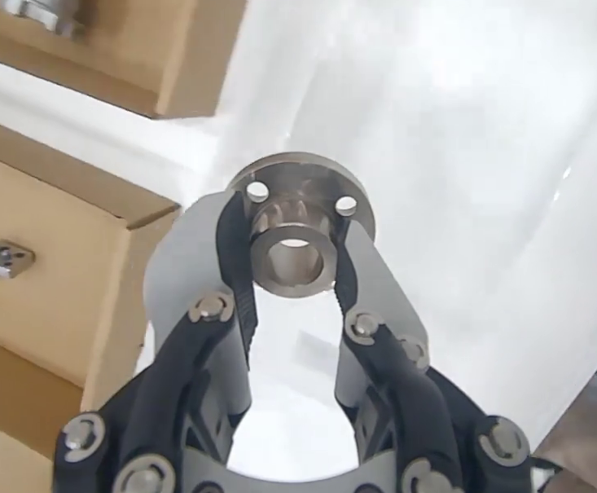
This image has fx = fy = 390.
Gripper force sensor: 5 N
**Question:** I'd like to know which is nearer the camera: the spot at 174,389 or the spot at 438,28.
**Answer:** the spot at 174,389

**Question:** Does the gap between the lens and the metal flanged hub at 300,223 exceed 21 centimeters?
**Answer:** no

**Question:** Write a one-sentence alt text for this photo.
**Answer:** A two-fingered gripper holds a round metal flanged part above a white surface, with brown boxes to the left.

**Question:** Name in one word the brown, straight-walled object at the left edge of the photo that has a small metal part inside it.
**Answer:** Box

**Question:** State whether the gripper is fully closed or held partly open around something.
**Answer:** The gripper is partly open, with its jaws on either side of a metal part.

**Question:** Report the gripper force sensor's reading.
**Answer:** 5 N

**Question:** What is the distance between the spot at 163,479 and the metal flanged hub at 300,223, measured point to point, in cm?
**Answer:** about 8.5 centimeters

